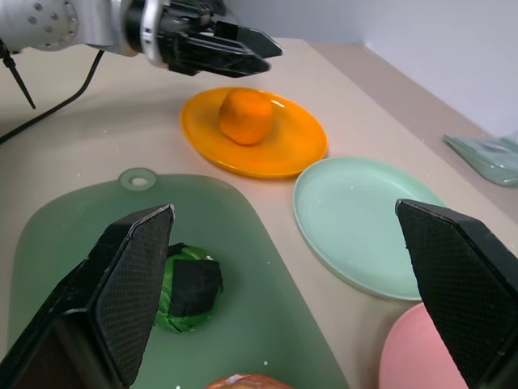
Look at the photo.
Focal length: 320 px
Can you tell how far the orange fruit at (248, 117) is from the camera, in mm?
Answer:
389 mm.
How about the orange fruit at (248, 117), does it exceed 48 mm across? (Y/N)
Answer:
Y.
